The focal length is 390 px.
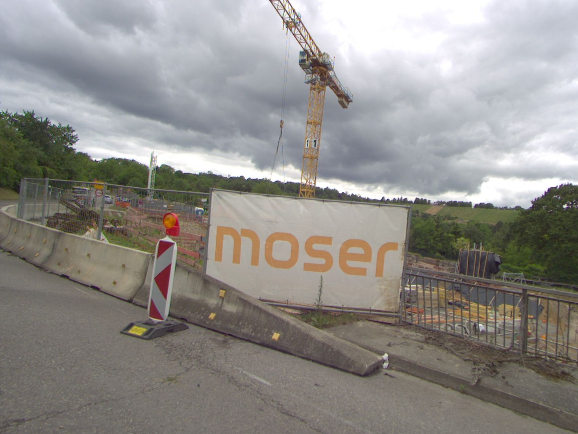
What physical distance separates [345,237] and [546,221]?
79.9 meters

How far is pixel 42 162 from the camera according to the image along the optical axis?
64800 millimetres

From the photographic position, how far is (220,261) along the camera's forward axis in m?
6.80

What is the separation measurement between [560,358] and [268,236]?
106ft

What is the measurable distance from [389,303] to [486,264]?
5454 cm

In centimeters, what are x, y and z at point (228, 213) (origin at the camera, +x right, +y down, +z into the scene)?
(-101, -5, 677)

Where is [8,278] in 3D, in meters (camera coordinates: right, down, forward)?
(-5.16, 1.11, 7.66)

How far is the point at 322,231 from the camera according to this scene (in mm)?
6550

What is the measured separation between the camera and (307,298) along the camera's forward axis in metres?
6.58

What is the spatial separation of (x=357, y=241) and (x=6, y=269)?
734 centimetres

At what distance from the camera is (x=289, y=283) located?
21.6 feet

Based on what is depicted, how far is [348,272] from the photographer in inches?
256

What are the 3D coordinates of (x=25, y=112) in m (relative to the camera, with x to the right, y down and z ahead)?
(-42.51, -16.21, 68.17)

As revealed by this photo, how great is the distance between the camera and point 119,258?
295 inches

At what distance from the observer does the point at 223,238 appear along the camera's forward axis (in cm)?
678

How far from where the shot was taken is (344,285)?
654 cm

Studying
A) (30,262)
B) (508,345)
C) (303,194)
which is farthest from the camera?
(303,194)

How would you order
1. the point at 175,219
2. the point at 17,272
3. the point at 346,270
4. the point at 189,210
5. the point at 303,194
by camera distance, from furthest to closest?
the point at 189,210
the point at 303,194
the point at 175,219
the point at 17,272
the point at 346,270

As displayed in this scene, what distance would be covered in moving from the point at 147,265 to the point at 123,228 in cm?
1631

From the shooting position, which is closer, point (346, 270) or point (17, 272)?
point (346, 270)

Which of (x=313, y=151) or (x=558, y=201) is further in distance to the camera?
(x=558, y=201)

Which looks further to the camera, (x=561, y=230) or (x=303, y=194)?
(x=561, y=230)

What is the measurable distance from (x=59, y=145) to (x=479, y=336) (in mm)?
68811
